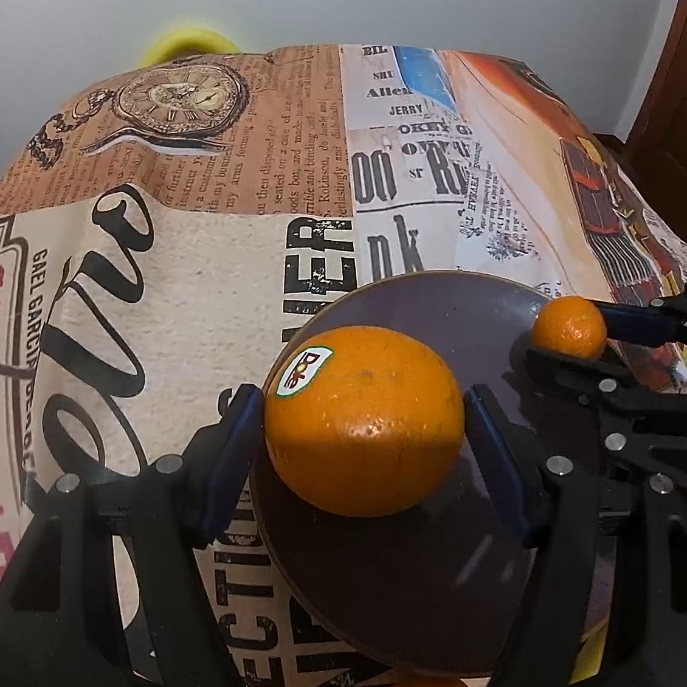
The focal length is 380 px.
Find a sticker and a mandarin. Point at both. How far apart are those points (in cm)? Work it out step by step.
Sticker: pixel (305, 368), depth: about 10.6 cm
Mandarin: pixel (570, 326), depth: about 14.5 cm
Gap in the image plane: about 10.6 cm
Depth gap = 14.5 - 10.6 = 3.9 cm
Distance = sqrt(gap in the image plane^2 + depth gap^2) = sqrt(10.6^2 + 3.9^2) = 11.3 cm
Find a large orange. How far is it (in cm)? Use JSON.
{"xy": [365, 418], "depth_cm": 9.4}
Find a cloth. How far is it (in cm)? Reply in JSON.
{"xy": [170, 278], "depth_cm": 19.0}
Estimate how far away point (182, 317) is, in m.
0.178
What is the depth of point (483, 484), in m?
0.139
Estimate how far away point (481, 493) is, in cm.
13.6
